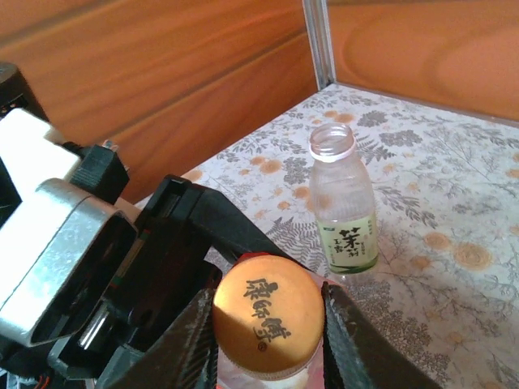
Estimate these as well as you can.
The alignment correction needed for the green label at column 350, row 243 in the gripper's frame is 89 mm right and 116 mm down.
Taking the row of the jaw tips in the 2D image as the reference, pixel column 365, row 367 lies below it.
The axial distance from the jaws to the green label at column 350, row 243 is 196 mm.
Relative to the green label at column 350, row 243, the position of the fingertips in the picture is lower.
